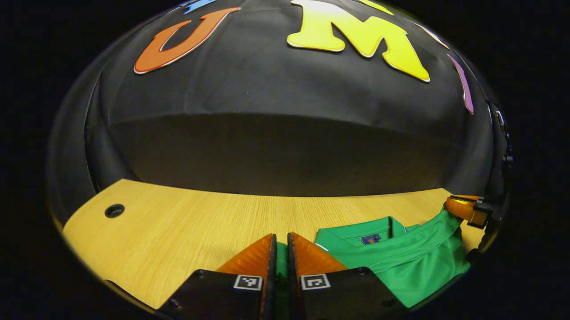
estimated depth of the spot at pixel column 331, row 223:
0.180 m.
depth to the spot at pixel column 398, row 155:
0.199 m.
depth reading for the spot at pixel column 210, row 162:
0.194 m.
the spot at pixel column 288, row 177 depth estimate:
0.212 m.
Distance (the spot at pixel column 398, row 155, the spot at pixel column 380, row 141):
0.062 m.
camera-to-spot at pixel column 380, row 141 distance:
0.188 m.
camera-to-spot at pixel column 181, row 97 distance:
0.145 m.
